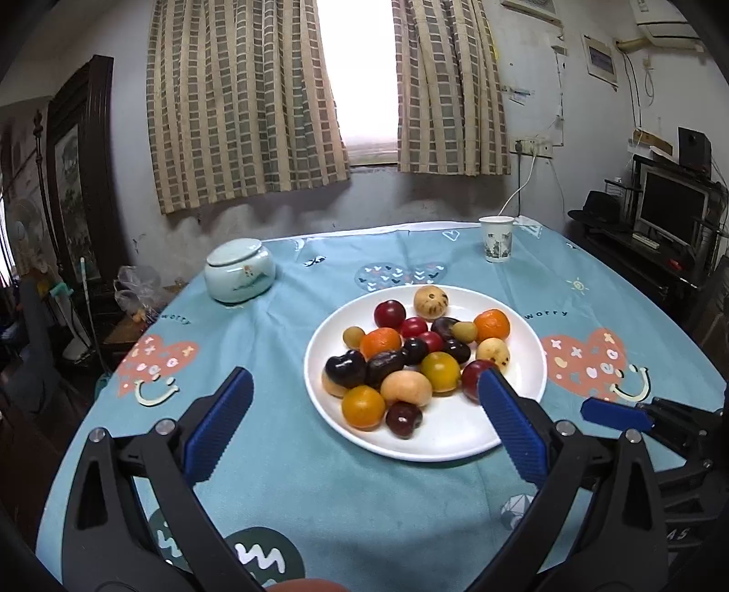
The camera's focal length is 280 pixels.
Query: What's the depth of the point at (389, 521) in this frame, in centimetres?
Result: 15.5
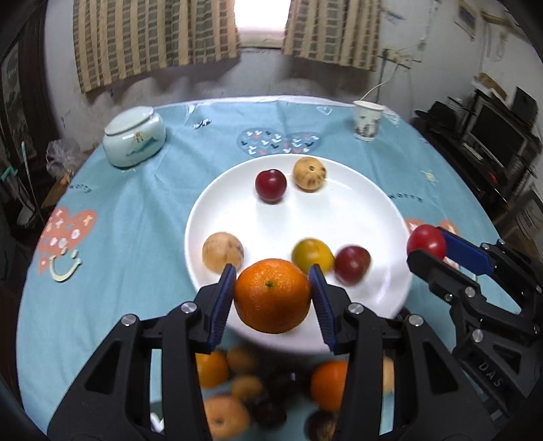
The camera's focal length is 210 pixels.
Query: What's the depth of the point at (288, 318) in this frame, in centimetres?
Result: 9.8
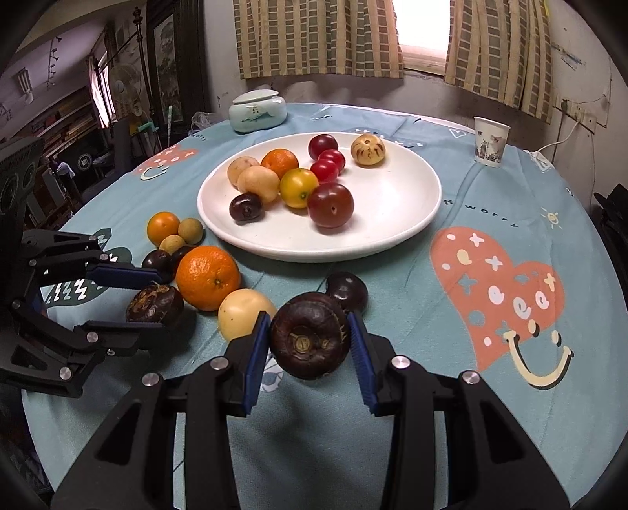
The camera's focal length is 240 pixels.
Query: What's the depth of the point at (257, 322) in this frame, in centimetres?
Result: 10.9
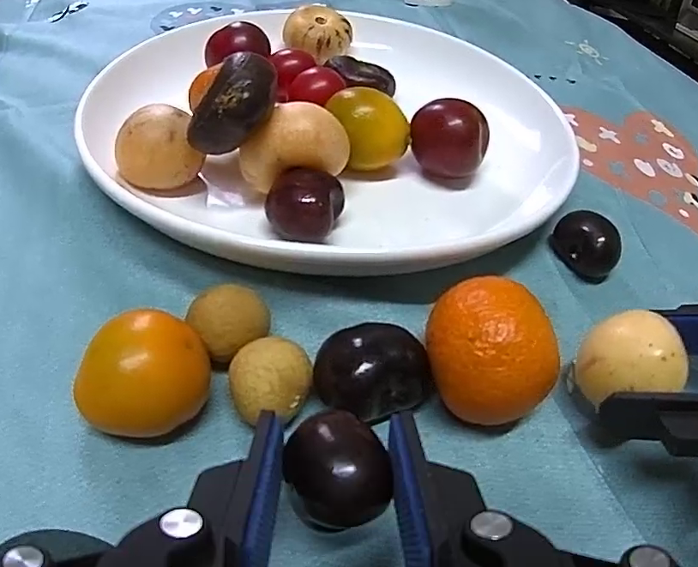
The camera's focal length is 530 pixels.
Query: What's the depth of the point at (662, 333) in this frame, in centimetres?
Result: 14.7
